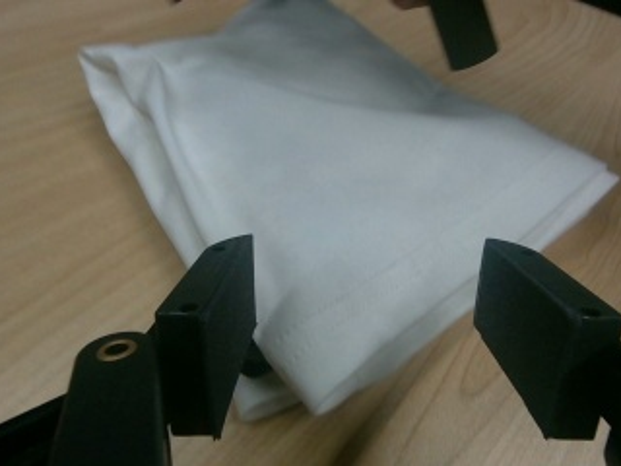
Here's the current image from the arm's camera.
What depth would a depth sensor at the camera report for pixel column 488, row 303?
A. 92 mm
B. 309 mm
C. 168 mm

A.

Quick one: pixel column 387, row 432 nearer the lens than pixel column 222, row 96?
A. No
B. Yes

B.

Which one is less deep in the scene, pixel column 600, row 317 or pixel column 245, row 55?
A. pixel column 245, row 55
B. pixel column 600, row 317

B.

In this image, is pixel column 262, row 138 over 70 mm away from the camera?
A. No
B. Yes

B.

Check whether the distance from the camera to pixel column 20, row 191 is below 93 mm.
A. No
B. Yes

A.

